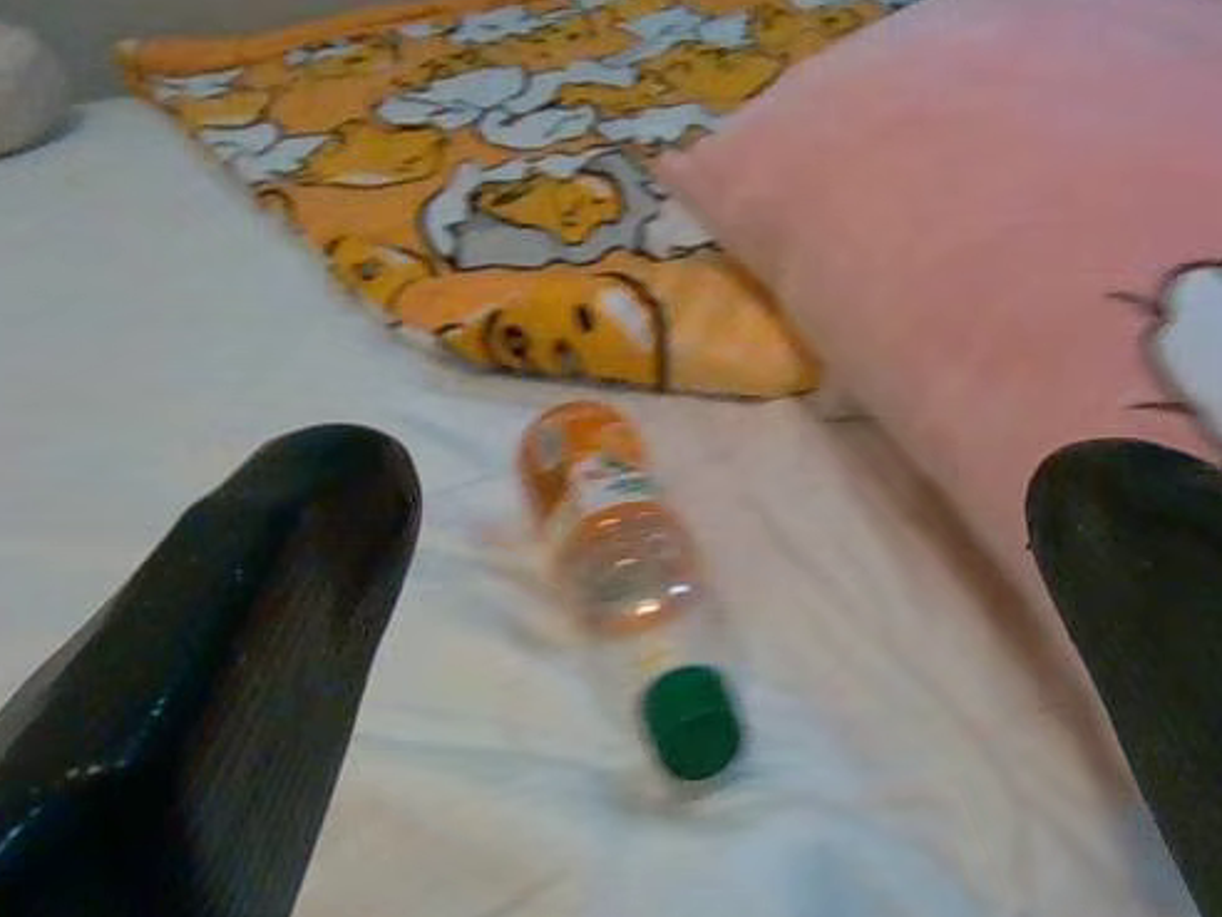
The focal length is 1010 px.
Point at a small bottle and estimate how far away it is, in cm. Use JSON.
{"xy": [627, 575], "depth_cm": 37.4}
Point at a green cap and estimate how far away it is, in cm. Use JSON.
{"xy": [686, 707], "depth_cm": 29.9}
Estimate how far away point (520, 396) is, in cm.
52.4
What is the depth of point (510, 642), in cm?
37.4
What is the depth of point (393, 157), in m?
0.808
